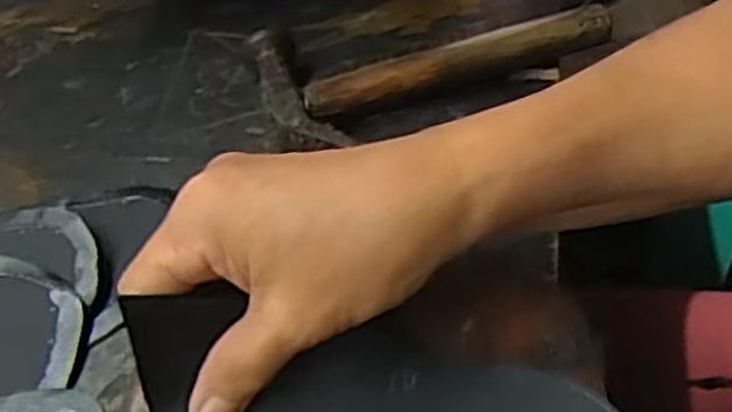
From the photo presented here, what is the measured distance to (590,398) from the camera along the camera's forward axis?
0.25 metres

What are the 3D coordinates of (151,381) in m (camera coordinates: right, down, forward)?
(-0.072, 0.059, 0.303)

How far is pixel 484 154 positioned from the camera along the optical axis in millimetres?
271

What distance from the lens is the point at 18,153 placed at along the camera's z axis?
43.9cm

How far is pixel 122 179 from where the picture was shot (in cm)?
42.0

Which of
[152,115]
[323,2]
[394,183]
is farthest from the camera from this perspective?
[323,2]

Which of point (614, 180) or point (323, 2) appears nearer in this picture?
point (614, 180)

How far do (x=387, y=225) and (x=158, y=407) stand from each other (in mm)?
110

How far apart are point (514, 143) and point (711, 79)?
0.267ft

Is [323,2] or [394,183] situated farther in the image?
[323,2]

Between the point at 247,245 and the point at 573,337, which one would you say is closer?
the point at 247,245

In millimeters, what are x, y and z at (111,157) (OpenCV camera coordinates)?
(-125, -25, 430)

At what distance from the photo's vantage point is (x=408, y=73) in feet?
1.36

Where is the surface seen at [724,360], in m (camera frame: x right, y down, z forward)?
(0.188, 0.081, 0.429)

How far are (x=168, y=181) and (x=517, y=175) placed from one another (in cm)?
20.4

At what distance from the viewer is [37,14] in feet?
1.69

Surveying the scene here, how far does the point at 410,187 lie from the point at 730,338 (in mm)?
267

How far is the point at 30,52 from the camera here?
0.50 metres

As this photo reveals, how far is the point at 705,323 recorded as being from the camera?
46.3 cm

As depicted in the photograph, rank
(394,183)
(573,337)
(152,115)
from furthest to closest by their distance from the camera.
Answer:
(152,115)
(573,337)
(394,183)

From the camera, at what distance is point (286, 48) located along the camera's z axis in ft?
1.43

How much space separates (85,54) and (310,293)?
287 millimetres
